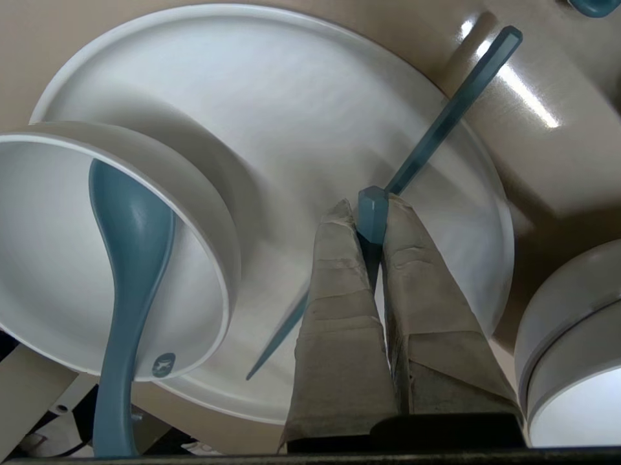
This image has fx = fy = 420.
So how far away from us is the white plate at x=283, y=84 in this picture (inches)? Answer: 6.7 inches
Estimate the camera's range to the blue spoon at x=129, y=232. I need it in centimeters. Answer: 19.3 centimeters
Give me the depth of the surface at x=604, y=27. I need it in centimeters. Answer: 14.5 centimeters
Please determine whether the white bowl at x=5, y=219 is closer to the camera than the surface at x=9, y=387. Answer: Yes
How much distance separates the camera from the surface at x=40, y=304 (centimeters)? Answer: 19.7 centimeters
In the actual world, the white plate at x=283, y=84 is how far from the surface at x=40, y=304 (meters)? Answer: 0.148 meters
